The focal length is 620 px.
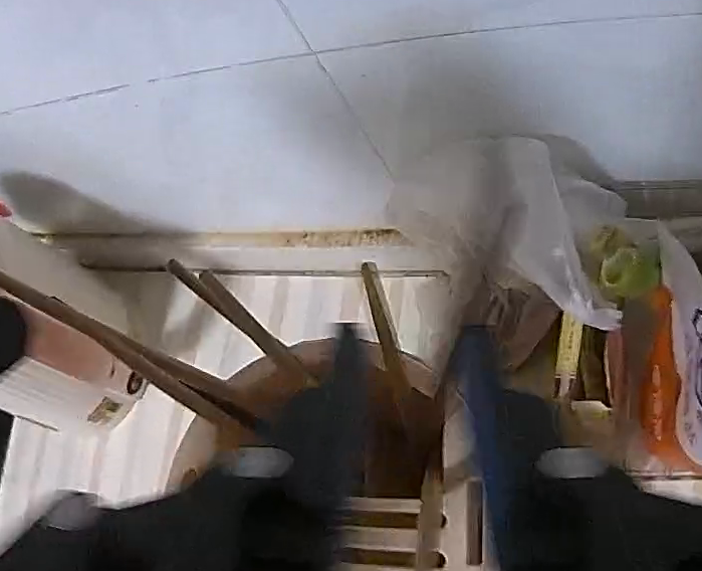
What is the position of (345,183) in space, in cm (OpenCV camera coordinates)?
(-0.3, -6.3, 38.5)

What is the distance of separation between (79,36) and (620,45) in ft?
0.866

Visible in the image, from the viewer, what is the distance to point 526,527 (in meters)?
0.074

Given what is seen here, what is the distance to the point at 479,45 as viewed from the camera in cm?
24.7

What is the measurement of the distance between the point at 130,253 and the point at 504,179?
1.290 feet

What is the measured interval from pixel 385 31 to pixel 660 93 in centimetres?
13.1

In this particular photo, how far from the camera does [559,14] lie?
0.723ft

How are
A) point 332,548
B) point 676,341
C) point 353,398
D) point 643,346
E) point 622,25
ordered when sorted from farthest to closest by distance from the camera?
1. point 643,346
2. point 676,341
3. point 622,25
4. point 353,398
5. point 332,548

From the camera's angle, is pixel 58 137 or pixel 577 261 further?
pixel 58 137

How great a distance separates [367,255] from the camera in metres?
0.463

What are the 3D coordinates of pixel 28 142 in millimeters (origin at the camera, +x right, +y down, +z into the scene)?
(-240, -95, 406)

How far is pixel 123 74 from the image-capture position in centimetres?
31.0

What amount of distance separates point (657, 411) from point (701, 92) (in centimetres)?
16.8

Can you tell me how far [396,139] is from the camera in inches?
12.96

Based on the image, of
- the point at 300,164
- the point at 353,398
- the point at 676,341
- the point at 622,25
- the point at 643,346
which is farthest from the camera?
the point at 300,164

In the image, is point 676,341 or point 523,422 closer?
point 523,422

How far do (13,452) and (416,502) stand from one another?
0.523 meters

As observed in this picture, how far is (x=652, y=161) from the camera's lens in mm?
301

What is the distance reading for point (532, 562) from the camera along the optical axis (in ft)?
0.227

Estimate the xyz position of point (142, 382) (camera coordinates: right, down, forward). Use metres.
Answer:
(-0.183, 0.089, 0.522)

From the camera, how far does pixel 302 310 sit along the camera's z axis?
1.633ft

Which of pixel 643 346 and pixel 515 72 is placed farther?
pixel 643 346

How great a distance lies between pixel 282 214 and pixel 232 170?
0.062 metres
